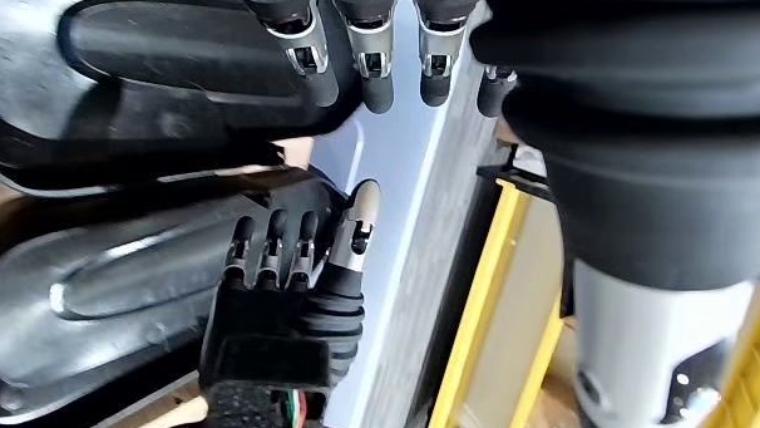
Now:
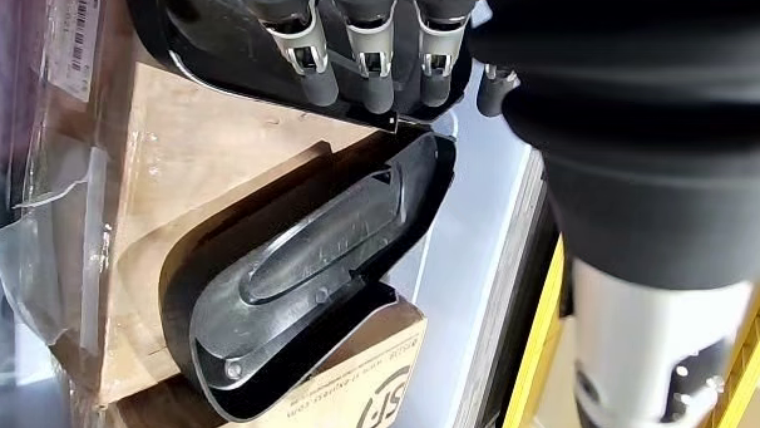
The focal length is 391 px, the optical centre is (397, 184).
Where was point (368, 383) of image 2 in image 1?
hidden
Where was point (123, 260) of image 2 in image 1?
out of view
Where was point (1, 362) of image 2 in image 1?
out of view
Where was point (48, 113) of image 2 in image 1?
out of view
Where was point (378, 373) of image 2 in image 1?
hidden
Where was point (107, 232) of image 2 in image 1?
out of view
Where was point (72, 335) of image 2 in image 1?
out of view
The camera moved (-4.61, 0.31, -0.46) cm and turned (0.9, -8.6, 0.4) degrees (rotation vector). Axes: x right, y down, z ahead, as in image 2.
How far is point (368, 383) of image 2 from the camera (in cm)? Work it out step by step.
Match in image 1: hidden, so can't triangulate
Depth by eye: about 34.7 cm
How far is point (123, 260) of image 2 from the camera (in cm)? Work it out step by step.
Match in image 1: out of view, so can't triangulate
Depth by eye: about 21.8 cm
